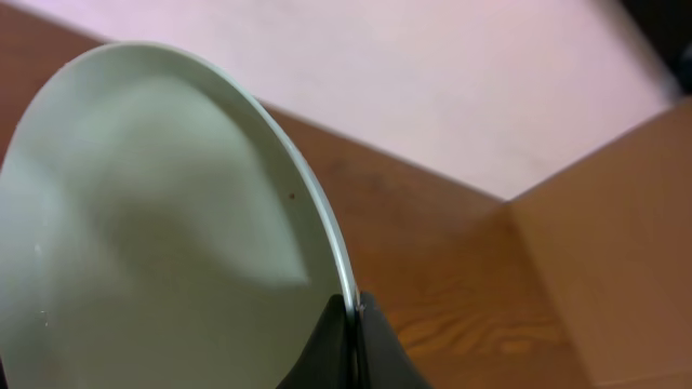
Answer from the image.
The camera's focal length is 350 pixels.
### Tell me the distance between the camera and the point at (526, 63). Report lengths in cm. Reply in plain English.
About 52.4 cm.

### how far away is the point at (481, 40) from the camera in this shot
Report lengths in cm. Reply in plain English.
Around 47.8 cm.

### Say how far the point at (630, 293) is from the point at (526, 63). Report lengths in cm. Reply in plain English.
My estimate is 45.9 cm.

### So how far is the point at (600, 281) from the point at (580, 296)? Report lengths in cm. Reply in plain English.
The distance is about 4.8 cm.

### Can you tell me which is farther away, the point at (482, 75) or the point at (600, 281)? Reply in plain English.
The point at (600, 281) is further away.

